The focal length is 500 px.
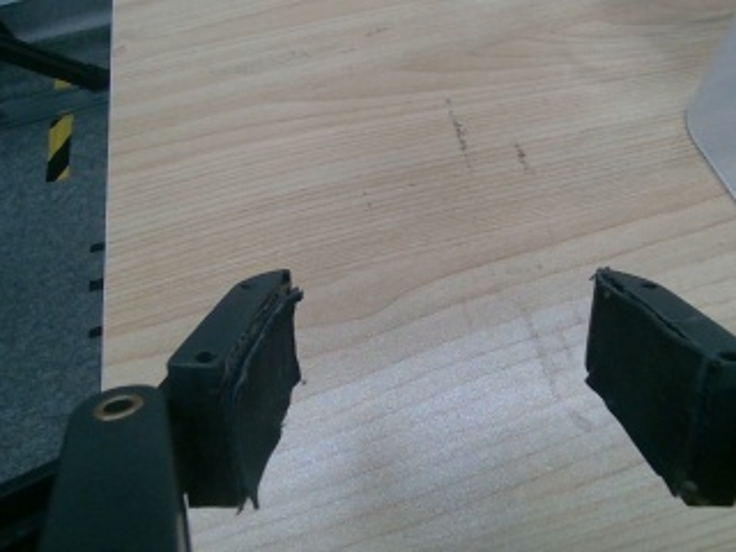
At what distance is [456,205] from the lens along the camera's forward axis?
7.50 inches

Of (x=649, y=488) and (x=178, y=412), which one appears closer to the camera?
(x=178, y=412)

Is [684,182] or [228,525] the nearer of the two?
[228,525]

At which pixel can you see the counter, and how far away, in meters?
(422, 173), 0.199 meters

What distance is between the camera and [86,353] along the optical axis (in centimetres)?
86.8

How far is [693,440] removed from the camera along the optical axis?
0.070 m

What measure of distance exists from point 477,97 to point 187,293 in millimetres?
144

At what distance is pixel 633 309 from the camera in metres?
0.083

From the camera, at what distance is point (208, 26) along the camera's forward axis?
25.9 cm

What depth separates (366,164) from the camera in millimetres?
205

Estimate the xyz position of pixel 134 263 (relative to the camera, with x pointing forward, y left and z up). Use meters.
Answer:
(0.198, 0.091, 0.005)

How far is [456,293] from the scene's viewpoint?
174 millimetres

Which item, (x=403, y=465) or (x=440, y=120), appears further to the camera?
(x=440, y=120)

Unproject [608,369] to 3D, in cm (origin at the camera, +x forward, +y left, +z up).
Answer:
(9.3, -4.6, -1.8)

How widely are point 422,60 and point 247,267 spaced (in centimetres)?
12.5

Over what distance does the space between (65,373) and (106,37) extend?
2.827ft

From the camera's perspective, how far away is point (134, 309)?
7.45 inches

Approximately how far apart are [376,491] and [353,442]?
1.6 centimetres
